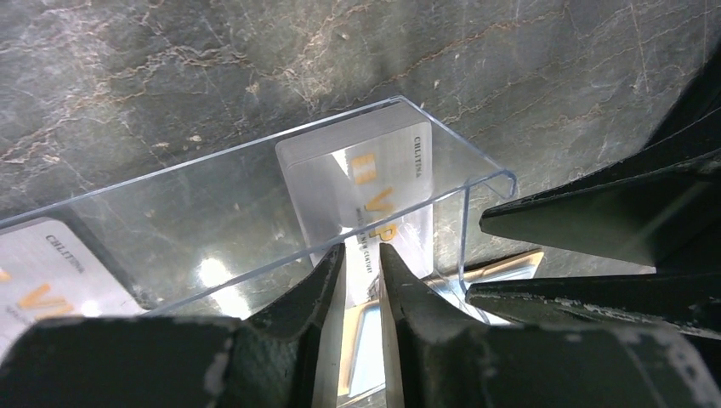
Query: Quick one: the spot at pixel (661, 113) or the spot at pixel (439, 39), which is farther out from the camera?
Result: the spot at pixel (661, 113)
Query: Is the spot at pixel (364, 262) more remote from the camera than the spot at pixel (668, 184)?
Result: yes
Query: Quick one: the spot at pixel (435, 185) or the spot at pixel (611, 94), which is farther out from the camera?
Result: the spot at pixel (611, 94)
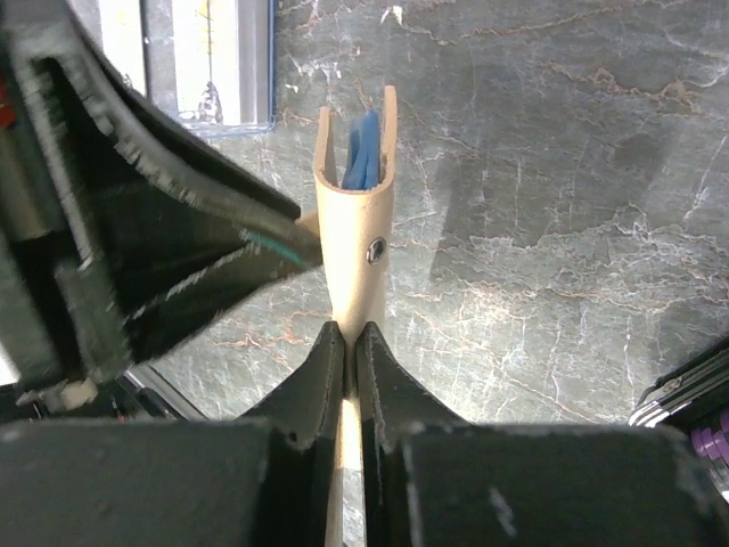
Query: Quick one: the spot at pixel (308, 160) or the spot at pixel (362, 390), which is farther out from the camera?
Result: the spot at pixel (308, 160)
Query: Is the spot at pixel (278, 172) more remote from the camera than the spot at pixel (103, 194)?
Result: yes
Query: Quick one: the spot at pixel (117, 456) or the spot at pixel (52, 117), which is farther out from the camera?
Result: the spot at pixel (52, 117)
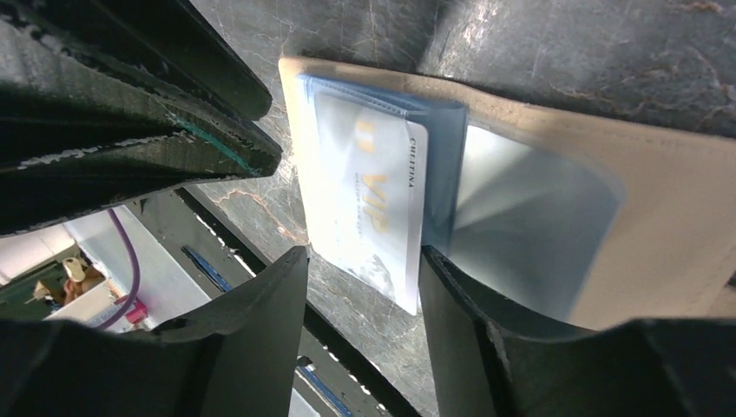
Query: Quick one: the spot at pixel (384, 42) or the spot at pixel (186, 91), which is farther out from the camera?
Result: the spot at pixel (384, 42)
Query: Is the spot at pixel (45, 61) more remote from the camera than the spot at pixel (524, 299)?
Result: no
